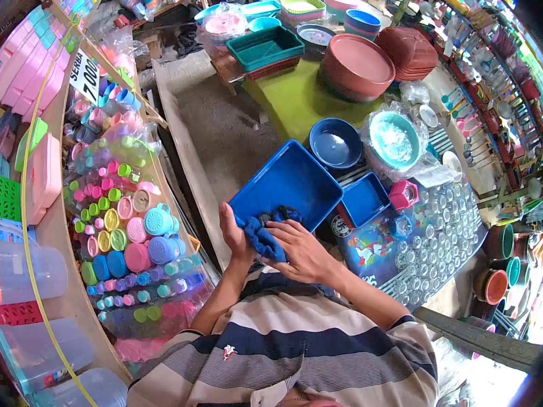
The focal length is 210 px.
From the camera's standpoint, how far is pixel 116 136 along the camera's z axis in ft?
2.25

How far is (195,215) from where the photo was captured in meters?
1.41

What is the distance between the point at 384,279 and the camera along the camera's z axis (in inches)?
36.69

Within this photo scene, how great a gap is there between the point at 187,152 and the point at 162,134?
32.2 cm

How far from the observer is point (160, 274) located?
63.0cm

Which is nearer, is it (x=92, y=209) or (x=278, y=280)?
(x=278, y=280)

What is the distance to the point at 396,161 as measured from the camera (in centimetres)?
85.0

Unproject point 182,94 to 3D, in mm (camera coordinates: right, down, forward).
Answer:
(-895, -1109, 1781)

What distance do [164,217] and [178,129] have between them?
1.04 m

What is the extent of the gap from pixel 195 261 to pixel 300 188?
1.758 ft

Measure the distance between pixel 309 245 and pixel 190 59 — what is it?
255.7cm

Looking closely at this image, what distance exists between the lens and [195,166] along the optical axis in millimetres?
1466

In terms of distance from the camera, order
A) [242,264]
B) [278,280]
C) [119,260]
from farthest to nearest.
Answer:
[119,260]
[278,280]
[242,264]

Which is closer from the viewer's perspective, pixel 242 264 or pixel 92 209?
pixel 242 264

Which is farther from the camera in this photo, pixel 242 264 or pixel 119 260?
pixel 119 260

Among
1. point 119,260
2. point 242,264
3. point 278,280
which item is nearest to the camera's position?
point 242,264

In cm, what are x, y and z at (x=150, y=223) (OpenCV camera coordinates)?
(-43.8, 7.7, 67.1)

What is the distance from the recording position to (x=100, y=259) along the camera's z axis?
65.0cm

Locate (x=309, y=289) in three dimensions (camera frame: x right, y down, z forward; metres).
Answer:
(0.082, 0.184, 0.418)

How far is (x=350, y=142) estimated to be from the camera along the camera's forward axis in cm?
97.6

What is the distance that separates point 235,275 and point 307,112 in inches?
39.56

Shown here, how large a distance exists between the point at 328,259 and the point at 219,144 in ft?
4.88

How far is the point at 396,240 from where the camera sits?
0.92 meters
